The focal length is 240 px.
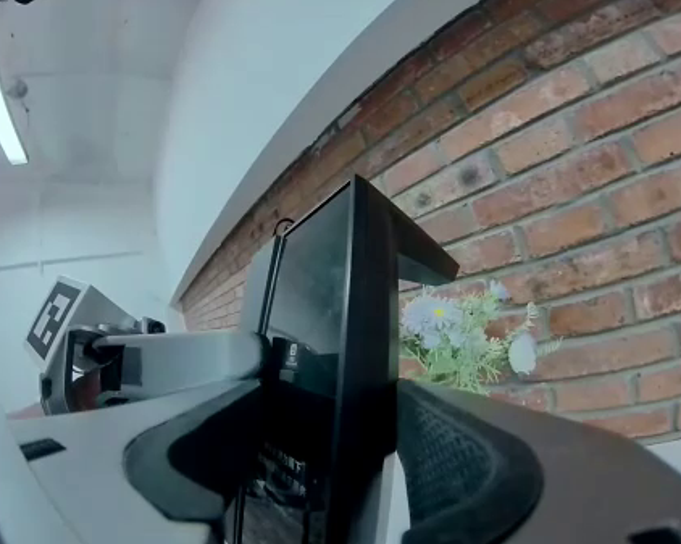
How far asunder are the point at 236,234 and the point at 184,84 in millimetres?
1057

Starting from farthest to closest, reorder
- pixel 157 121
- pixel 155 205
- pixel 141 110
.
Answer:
pixel 155 205
pixel 157 121
pixel 141 110

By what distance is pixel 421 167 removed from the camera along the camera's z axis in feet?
1.272

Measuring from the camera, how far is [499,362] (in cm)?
24.6

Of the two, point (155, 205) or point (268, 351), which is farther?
point (155, 205)

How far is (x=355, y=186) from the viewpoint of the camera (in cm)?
10.0

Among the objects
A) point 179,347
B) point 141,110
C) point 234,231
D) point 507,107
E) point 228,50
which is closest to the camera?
point 179,347

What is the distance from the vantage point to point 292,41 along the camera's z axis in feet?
1.185

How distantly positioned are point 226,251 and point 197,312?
1071mm

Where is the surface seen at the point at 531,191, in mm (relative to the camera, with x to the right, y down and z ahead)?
(263, -107, 278)

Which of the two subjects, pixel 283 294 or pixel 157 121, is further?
pixel 157 121

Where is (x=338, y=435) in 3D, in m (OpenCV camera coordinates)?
(0.000, 0.055, 0.075)

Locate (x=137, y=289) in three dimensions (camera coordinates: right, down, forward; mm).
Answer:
(-2383, 232, 2356)

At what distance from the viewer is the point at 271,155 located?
51.6cm

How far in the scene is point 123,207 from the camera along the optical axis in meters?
2.401

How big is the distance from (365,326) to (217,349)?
0.221ft

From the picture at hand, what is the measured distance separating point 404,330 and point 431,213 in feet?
0.664

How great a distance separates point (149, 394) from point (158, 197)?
2785 millimetres

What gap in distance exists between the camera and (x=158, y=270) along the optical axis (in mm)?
2548

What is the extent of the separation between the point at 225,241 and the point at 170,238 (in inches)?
37.99

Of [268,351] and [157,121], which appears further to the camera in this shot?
[157,121]

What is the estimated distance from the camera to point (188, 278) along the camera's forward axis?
1522 mm

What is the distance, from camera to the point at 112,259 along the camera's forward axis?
2.228 meters
